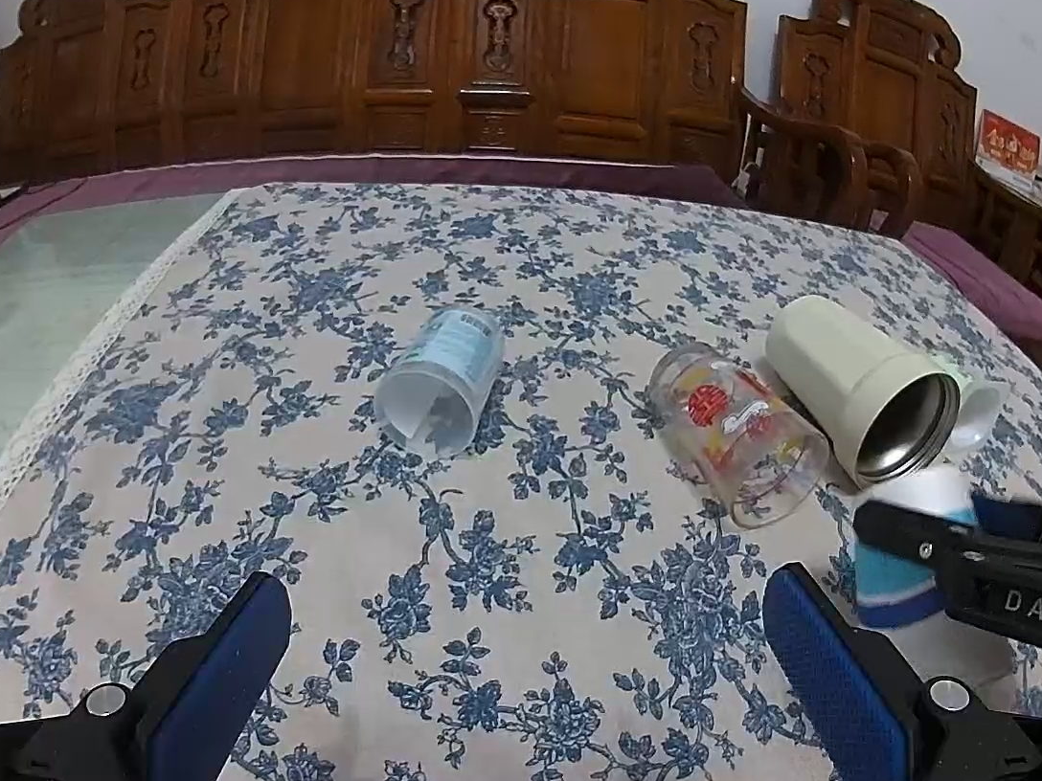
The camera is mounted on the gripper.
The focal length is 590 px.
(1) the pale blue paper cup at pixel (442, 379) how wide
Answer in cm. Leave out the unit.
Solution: 5.4
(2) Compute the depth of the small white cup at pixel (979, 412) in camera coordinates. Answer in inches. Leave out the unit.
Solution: 14.3
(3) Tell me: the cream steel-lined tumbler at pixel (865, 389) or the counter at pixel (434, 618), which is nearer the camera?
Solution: counter
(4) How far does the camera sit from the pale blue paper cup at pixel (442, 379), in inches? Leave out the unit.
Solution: 11.9
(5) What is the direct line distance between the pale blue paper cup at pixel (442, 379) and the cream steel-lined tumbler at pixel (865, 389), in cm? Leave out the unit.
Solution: 23.9
